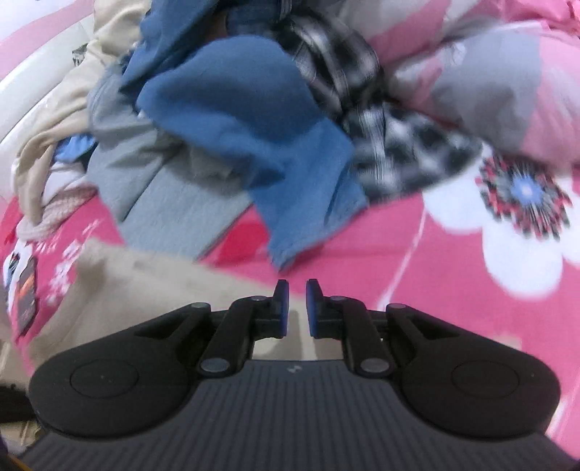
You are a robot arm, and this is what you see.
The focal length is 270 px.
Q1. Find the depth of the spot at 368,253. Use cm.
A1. 21.2

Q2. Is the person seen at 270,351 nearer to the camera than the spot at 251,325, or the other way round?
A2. Not found

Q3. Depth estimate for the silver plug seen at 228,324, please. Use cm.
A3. No silver plug in view

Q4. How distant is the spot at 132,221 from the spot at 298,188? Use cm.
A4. 19.6

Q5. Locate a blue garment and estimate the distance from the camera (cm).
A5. 254,123, 23.6 centimeters

